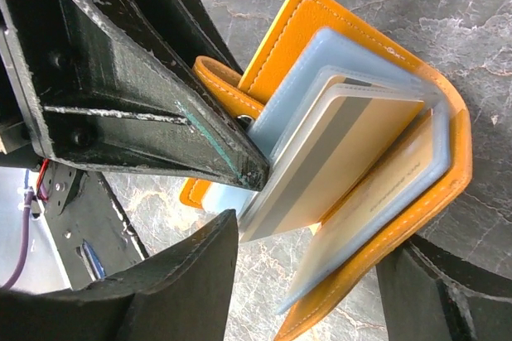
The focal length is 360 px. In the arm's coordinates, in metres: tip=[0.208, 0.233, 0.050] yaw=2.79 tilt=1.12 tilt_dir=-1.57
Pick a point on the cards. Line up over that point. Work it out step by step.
Cards: at (332, 159)
Spot straight below the gripper: (305, 215)
Offset right in the image ~ 0.025 m
Offset up in the image ~ 0.019 m
Image right, in the arm's axes = (cos(yaw), sin(yaw)) = (cos(2.79), sin(2.79)) = (-0.939, 0.344)
Image up, in the arm's axes = (-sin(yaw), cos(yaw)) = (-0.344, -0.939)
Move = offset right * image right + offset up * image up = 0.025 * (-0.939, 0.344) + 0.019 * (-0.344, -0.939) = (-0.030, -0.009) m
Target = tip + move = (0.208, 0.233) + (-0.030, -0.009) = (0.178, 0.224) m
Distance to move = sqrt((-0.030)**2 + (-0.009)**2) = 0.031 m
Already lined up (within 0.02 m)? 0.031 >= 0.02, so no
